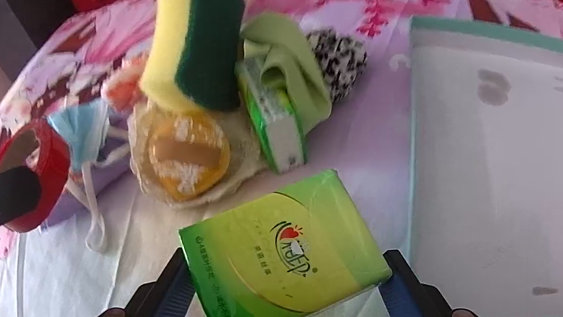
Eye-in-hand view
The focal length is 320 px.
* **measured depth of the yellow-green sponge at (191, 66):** 6.1 inches
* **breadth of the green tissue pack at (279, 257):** 2.4 inches
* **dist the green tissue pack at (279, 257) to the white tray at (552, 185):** 7.2 inches
